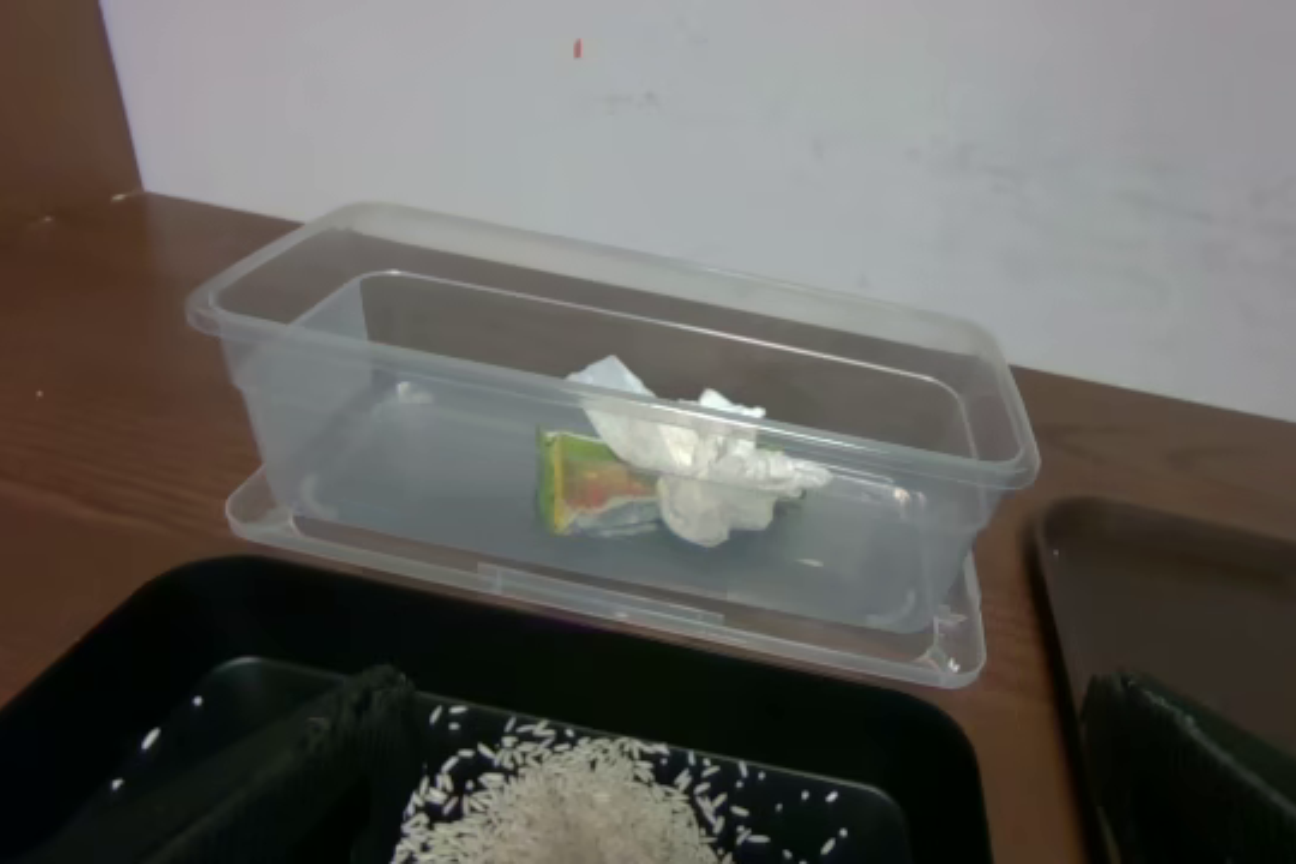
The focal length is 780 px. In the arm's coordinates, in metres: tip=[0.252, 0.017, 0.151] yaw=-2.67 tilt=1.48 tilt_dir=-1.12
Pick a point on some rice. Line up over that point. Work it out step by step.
Rice: pixel (579, 807)
Spot straight below the gripper: below the image
Offset right in the image ≈ -0.026 m
Offset up in the image ≈ 0.086 m
Image right, in the arm's axes = (cos(yaw), sin(yaw)) = (cos(-2.67), sin(-2.67)) = (-0.891, -0.454)
Image up, in the arm's axes = (-sin(yaw), cos(yaw)) = (0.454, -0.891)
Move = offset right × image right + offset up × image up = -0.026 × (-0.891, -0.454) + 0.086 × (0.454, -0.891) = (0.062, -0.065) m
New position = tip + move = (0.252, 0.017) + (0.062, -0.065) = (0.314, -0.048) m
Distance to move = √(0.062² + (-0.065)²) = 0.090 m
Lined up before the move (within 0.02 m)? 0.090 ≥ 0.02, so no
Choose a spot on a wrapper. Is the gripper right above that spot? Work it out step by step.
Wrapper: pixel (591, 478)
Spot straight below the gripper: below the image
Offset right in the image ≈ -0.044 m
Offset up in the image ≈ 0.187 m
Image right, in the arm's axes = (cos(yaw), sin(yaw)) = (cos(-2.67), sin(-2.67)) = (-0.891, -0.454)
Image up, in the arm's axes = (-sin(yaw), cos(yaw)) = (0.454, -0.891)
Move = offset right × image right + offset up × image up = -0.044 × (-0.891, -0.454) + 0.187 × (0.454, -0.891) = (0.124, -0.147) m
New position = tip + move = (0.252, 0.017) + (0.124, -0.147) = (0.376, -0.130) m
Distance to move = √(0.124² + (-0.147)²) = 0.192 m
Lined up (within 0.02 m)? 0.192 ≥ 0.02, so no
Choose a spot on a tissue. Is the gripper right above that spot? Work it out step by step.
Tissue: pixel (687, 457)
Spot straight below the gripper: below the image
Offset right in the image ≈ -0.008 m
Offset up in the image ≈ 0.183 m
Image right, in the arm's axes = (cos(yaw), sin(yaw)) = (cos(-2.67), sin(-2.67)) = (-0.891, -0.454)
Image up, in the arm's axes = (-sin(yaw), cos(yaw)) = (0.454, -0.891)
Move = offset right × image right + offset up × image up = -0.008 × (-0.891, -0.454) + 0.183 × (0.454, -0.891) = (0.090, -0.159) m
New position = tip + move = (0.252, 0.017) + (0.090, -0.159) = (0.342, -0.142) m
Distance to move = √(0.090² + (-0.159)²) = 0.183 m
Lined up (within 0.02 m)? 0.183 ≥ 0.02, so no
